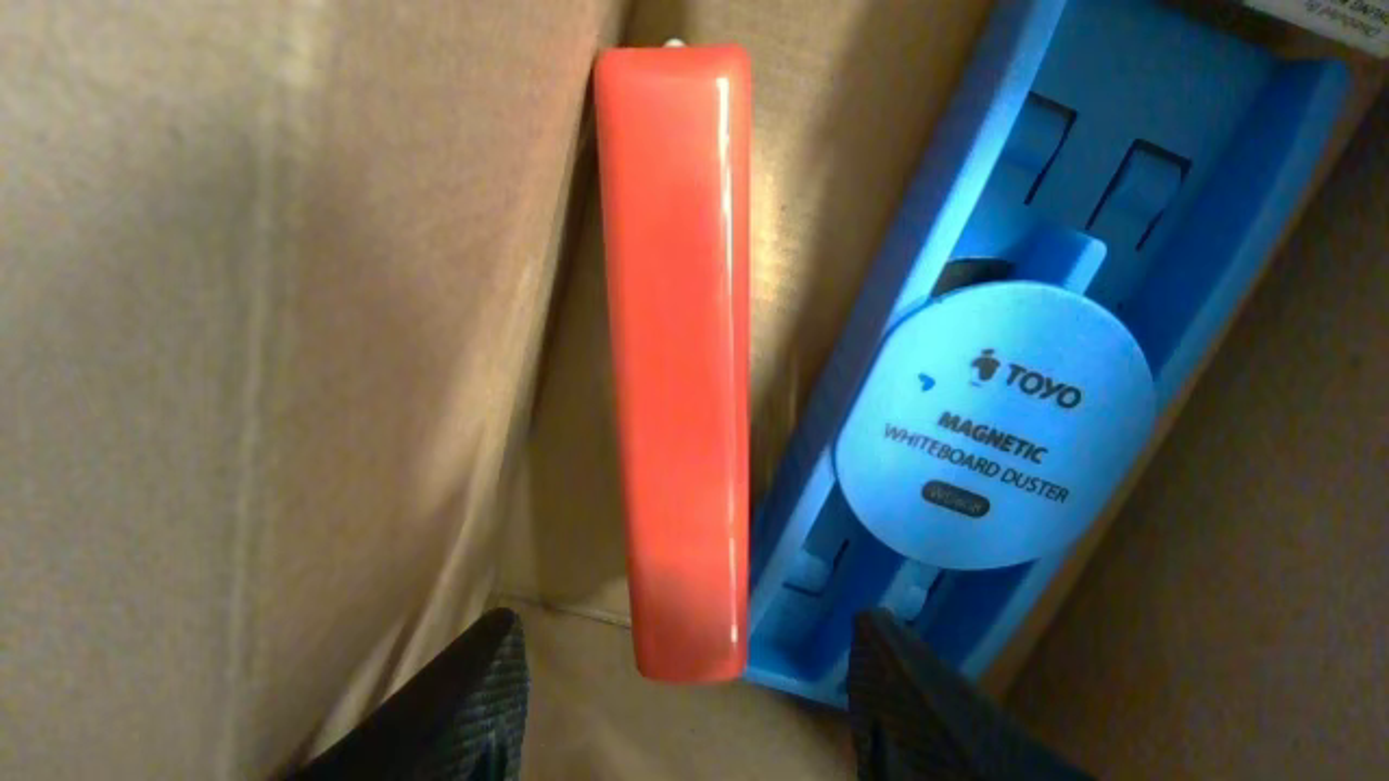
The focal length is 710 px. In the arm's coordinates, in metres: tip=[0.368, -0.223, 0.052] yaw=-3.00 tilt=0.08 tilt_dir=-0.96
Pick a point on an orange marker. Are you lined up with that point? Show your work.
Orange marker: pixel (673, 90)
Going straight down, the gripper lands at: (694, 551)
Error right in the image ~ -0.003 m
Error up in the image ~ 0.069 m
Image right, in the arm's axes = (cos(yaw), sin(yaw)) = (cos(-3.00), sin(-3.00)) = (-0.990, -0.141)
Image up, in the arm's axes = (-sin(yaw), cos(yaw)) = (0.141, -0.990)
Move = error right * image right + error up * image up = -0.003 * (-0.990, -0.141) + 0.069 * (0.141, -0.990) = (0.013, -0.068) m
Target = tip + move = (0.368, -0.223) + (0.013, -0.068) = (0.381, -0.291) m
Length of the move = sqrt(0.013**2 + (-0.068)**2) = 0.069 m
Lined up (within 0.02 m)? 0.069 >= 0.02, so no
